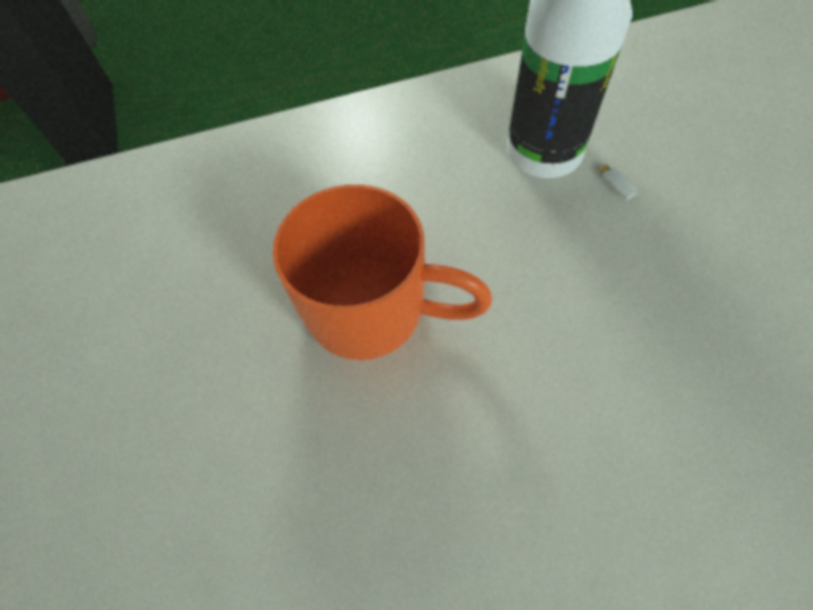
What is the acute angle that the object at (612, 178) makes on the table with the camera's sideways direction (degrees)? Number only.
60
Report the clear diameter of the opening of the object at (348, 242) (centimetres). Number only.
7.9
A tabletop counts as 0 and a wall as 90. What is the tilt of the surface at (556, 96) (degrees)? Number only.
90
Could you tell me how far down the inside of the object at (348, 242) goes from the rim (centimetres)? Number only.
7.1
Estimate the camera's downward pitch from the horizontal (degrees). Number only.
62
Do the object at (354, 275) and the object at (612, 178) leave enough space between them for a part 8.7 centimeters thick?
Yes
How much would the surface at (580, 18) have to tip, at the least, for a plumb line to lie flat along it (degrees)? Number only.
28
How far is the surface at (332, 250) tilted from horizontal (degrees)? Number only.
86
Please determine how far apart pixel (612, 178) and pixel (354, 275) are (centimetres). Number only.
20.3
